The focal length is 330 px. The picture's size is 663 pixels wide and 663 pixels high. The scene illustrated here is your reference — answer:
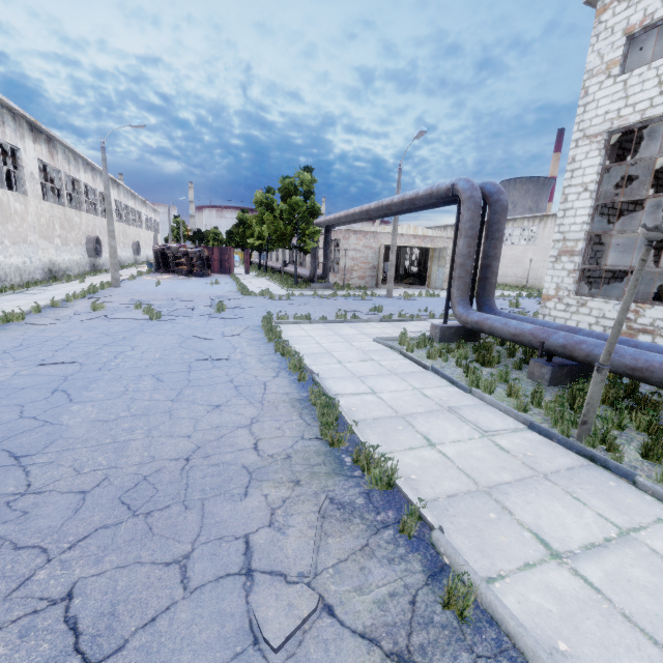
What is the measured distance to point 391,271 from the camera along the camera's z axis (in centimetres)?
2323

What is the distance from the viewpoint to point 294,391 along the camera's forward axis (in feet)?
22.3

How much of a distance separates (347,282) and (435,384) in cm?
2283

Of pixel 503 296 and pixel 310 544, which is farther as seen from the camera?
pixel 503 296

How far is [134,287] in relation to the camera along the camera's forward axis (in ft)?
74.0

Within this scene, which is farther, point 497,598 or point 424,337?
point 424,337

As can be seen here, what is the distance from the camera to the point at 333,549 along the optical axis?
10.4 feet

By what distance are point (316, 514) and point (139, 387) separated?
16.0ft

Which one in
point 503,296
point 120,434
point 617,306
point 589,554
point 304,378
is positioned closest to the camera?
point 589,554

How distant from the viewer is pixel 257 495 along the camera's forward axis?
3834mm

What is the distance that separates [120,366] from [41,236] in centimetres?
2110

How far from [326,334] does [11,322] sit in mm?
10754

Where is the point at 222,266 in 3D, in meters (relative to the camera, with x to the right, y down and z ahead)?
(-12.75, -7.56, 38.69)

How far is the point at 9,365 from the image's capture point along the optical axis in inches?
294

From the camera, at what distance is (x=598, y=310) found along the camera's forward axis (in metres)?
10.7

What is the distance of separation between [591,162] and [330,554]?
13.7 m

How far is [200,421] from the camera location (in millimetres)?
5434

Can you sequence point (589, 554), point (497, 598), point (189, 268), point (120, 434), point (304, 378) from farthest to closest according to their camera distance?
point (189, 268)
point (304, 378)
point (120, 434)
point (589, 554)
point (497, 598)

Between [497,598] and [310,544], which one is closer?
[497,598]

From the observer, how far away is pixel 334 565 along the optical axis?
302 centimetres

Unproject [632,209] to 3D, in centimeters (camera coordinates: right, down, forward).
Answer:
(1150, -465, 1267)

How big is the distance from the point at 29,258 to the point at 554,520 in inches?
1080

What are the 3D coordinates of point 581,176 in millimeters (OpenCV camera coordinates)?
(8372, -5183, 11094)
